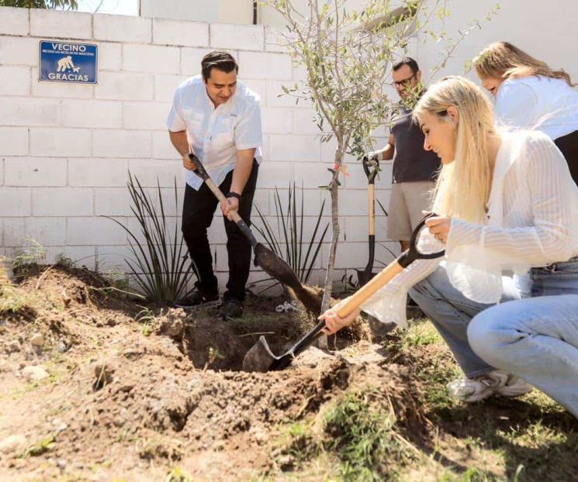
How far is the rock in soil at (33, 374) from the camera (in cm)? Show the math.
Endpoints: (21, 373), (48, 373)
True size: about 12.1 cm
Size in pixels = 48 - 21 = 27 px
Focal length: about 650 px
Depth = focal length * true size / size in pixels = 650 * 12.1 / 27 = 291.3 cm
